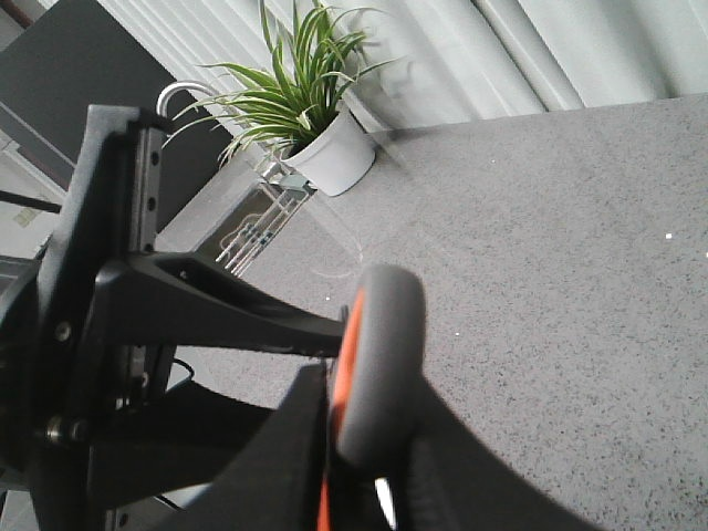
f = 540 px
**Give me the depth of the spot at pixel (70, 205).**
Approx. 151 millimetres.

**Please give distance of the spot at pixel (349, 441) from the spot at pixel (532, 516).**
Approx. 29 millimetres.

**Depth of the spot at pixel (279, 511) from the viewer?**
Approx. 64 millimetres.

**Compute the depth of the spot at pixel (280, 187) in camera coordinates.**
Approx. 1543 millimetres.

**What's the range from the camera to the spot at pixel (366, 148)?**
Approx. 1154 millimetres.

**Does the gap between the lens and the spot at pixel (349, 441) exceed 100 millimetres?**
No.

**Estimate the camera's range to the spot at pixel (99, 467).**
Approx. 158 millimetres.

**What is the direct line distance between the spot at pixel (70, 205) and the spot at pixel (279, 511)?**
Approx. 120 millimetres.

